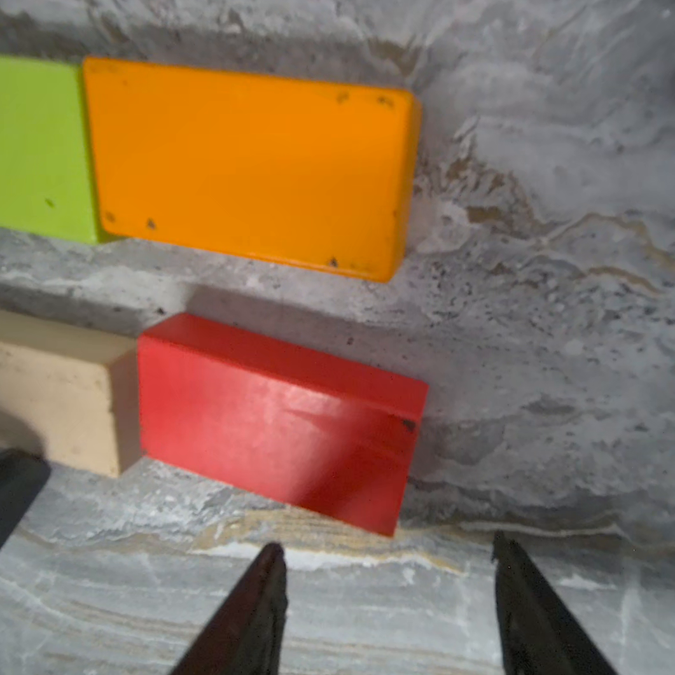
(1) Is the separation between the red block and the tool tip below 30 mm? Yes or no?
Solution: No.
